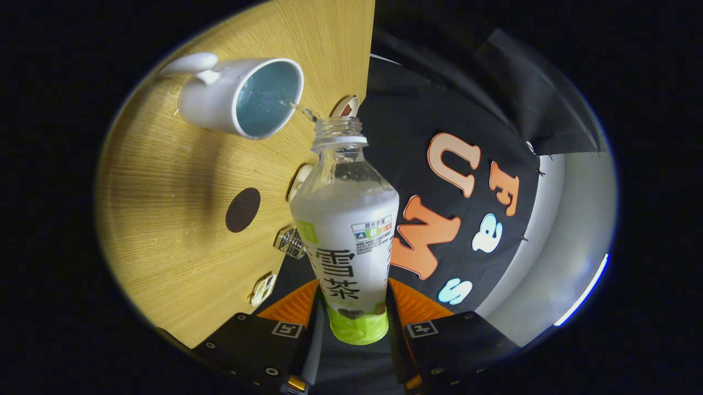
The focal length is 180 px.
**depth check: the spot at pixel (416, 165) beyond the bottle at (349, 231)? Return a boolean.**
True

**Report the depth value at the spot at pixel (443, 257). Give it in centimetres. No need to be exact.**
78 cm.

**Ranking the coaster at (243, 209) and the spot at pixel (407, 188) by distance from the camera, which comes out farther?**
The spot at pixel (407, 188) is the farther one.

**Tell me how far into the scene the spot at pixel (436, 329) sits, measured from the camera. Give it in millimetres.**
Approximately 59 mm.

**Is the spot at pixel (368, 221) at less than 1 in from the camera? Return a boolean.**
False

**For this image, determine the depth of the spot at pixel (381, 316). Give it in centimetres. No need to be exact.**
Approximately 12 cm.

